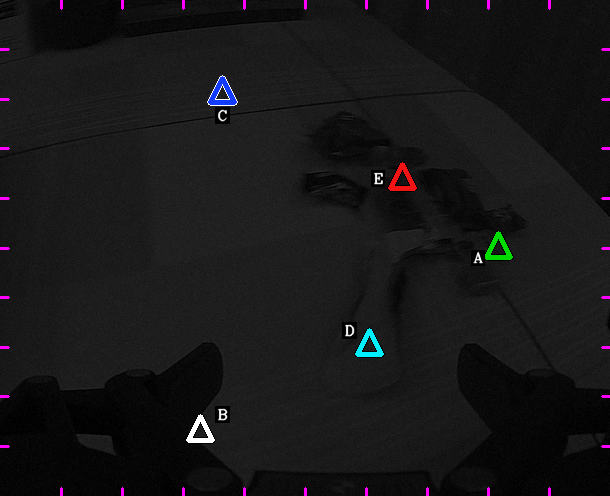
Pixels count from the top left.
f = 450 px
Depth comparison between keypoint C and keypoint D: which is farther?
keypoint C

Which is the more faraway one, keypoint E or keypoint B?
keypoint E

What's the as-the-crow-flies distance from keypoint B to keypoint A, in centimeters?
23.5 cm

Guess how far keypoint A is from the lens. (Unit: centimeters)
30.7 cm

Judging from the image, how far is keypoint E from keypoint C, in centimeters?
22.3 cm

